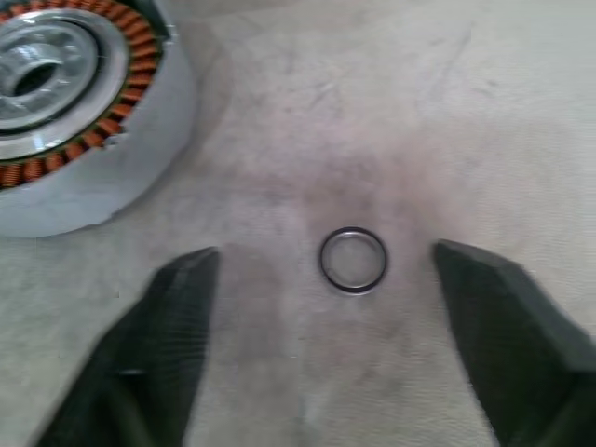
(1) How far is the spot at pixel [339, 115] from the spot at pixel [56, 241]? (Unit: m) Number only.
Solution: 0.10
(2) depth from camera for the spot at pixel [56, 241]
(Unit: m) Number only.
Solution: 0.12
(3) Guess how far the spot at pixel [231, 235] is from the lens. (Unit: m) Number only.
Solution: 0.12
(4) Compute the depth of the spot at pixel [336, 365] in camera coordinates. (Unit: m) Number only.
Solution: 0.10
